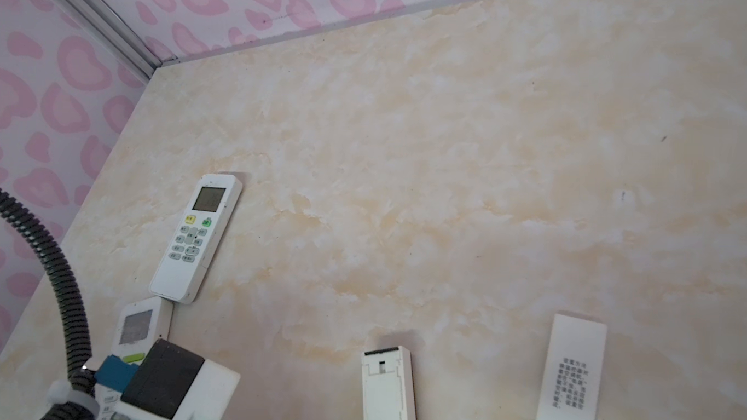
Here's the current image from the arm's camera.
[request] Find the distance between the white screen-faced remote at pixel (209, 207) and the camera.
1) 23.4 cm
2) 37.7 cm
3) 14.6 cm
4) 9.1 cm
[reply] 2) 37.7 cm
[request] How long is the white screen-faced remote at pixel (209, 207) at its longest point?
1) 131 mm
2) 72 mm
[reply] 1) 131 mm
